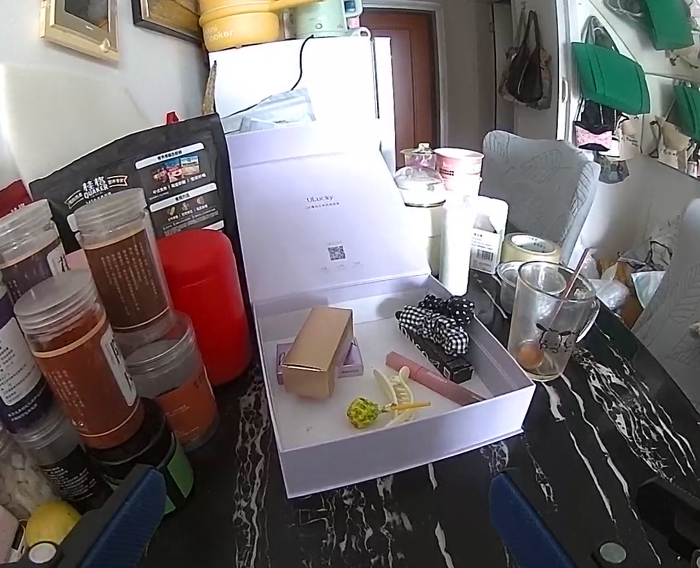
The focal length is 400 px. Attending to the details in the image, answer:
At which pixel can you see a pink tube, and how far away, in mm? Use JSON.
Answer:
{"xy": [435, 377], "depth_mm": 377}

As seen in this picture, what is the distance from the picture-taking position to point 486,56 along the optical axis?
271.6 centimetres

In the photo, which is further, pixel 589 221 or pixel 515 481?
pixel 589 221

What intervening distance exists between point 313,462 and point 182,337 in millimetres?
144

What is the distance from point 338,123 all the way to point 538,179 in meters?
0.532

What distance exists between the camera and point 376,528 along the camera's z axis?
251 mm

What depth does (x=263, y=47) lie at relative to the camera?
937 mm

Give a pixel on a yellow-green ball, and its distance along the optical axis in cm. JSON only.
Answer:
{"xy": [363, 412], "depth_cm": 32.7}

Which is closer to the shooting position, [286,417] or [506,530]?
[506,530]

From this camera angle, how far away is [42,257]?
0.215 meters

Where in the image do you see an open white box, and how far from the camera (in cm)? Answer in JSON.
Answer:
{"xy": [400, 443], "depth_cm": 28.2}

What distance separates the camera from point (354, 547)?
23.7 cm

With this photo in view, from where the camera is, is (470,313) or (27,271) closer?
(27,271)

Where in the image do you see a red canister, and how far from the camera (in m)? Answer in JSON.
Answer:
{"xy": [204, 305], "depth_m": 0.350}

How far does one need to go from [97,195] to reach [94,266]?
0.546ft

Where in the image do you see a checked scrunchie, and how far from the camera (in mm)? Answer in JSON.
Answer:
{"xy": [439, 321], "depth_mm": 399}

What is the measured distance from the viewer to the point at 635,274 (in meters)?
1.591

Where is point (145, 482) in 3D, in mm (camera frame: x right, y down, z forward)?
(-55, 52, 86)

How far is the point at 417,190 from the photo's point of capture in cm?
53.5

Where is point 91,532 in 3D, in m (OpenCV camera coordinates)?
(-0.058, 0.053, 0.061)

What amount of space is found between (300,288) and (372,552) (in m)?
0.295

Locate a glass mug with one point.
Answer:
(551, 318)

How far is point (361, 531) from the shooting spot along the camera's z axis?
249 mm
